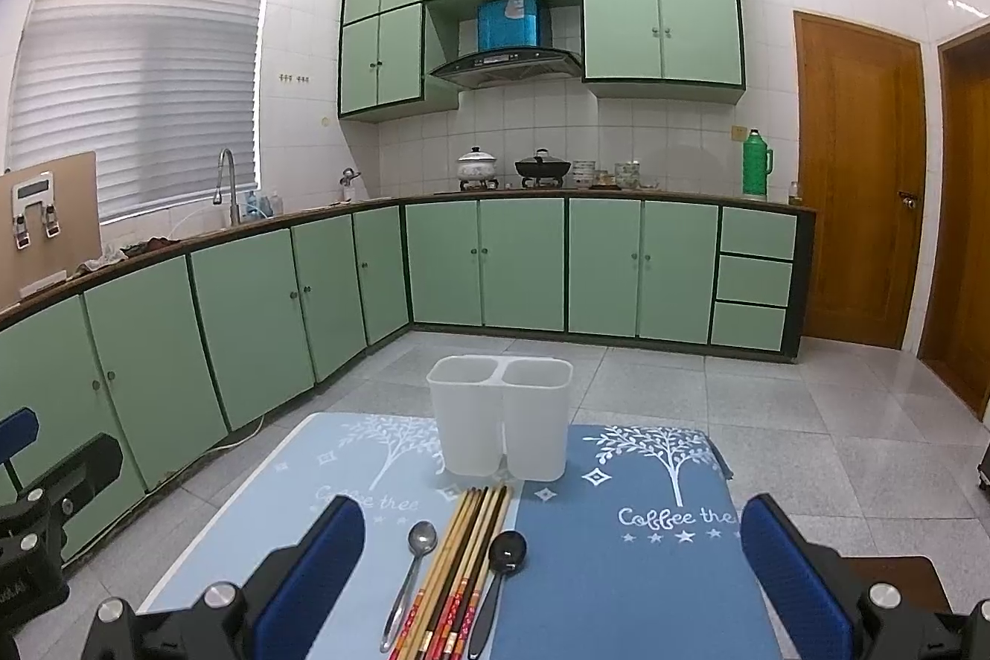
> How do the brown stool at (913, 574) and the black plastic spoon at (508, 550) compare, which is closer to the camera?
black plastic spoon
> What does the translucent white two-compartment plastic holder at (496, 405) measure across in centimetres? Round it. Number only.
14
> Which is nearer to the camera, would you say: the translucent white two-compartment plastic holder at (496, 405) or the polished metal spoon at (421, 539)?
polished metal spoon
